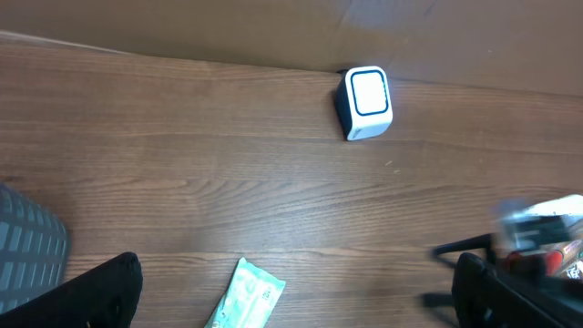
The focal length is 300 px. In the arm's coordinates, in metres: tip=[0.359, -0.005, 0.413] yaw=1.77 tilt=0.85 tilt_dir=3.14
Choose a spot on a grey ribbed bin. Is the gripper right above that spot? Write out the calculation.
Grey ribbed bin: at (35, 246)
Spot straight below the gripper: (235, 277)
Error right in the picture ≈ -0.239 m
Error up in the picture ≈ 0.030 m
Picture right, in the arm's axes = (cos(yaw), sin(yaw)) = (cos(1.77), sin(1.77)) = (-0.198, 0.980)
Picture up, in the arm's axes = (-sin(yaw), cos(yaw)) = (-0.980, -0.198)
Move = error right × picture right + error up × picture up = -0.239 × (-0.198, 0.980) + 0.030 × (-0.980, -0.198) = (0.018, -0.240) m
Goal = tip + move = (0.359, -0.005) + (0.018, -0.240) = (0.377, -0.245) m
Distance to move = √(0.018² + (-0.240)²) = 0.241 m
Lined up (within 0.02 m)? 0.241 ≥ 0.02, so no
